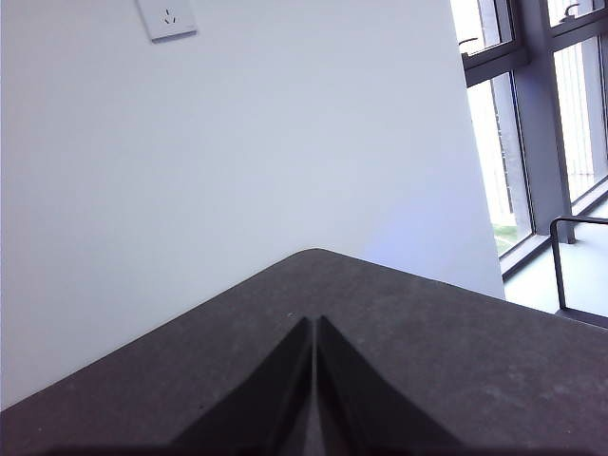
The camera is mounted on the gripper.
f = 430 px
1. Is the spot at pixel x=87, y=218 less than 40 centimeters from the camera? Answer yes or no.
No.
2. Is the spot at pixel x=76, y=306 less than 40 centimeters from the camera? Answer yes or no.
No.
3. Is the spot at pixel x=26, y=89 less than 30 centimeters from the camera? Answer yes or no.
No.
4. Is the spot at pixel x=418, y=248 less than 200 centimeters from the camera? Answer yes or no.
Yes.
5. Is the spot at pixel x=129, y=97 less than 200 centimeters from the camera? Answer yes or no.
Yes.
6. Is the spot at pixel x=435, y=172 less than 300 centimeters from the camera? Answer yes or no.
Yes.
